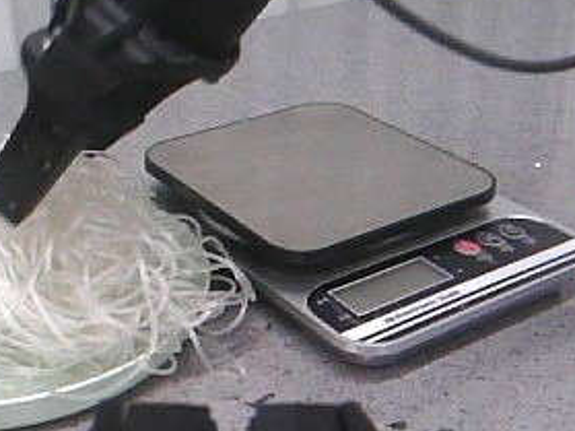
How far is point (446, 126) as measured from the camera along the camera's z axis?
26.09 inches

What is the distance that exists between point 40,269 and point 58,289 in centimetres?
1.0

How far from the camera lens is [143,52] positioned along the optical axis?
33.1cm

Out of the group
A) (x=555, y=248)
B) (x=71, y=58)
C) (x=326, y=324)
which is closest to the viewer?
(x=71, y=58)

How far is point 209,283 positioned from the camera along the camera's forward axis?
46.7 cm

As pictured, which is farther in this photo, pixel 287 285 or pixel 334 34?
pixel 334 34

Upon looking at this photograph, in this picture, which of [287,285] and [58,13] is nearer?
[58,13]

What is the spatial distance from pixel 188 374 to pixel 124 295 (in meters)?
0.049

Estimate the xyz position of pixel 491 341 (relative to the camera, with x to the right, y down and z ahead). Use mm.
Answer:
(87, 54, 438)

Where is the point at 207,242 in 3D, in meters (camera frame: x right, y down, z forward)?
(-0.037, 0.012, 0.465)

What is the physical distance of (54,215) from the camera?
38.2 centimetres

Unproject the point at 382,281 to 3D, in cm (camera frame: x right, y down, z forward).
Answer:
(4.1, 2.8, 43.7)

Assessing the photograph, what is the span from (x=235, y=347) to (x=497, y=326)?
116 millimetres

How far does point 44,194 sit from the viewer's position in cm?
37.0

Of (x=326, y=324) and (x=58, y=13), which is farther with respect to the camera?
(x=326, y=324)

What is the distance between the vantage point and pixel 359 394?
40.1cm

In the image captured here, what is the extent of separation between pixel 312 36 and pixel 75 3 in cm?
52.6

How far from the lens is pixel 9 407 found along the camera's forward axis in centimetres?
35.9

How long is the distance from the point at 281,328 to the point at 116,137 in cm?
12.6

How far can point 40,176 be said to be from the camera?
36.0 cm

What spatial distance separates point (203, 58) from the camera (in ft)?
1.130

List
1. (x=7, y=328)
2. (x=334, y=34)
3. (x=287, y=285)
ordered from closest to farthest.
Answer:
(x=7, y=328)
(x=287, y=285)
(x=334, y=34)

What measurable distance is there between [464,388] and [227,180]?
159mm
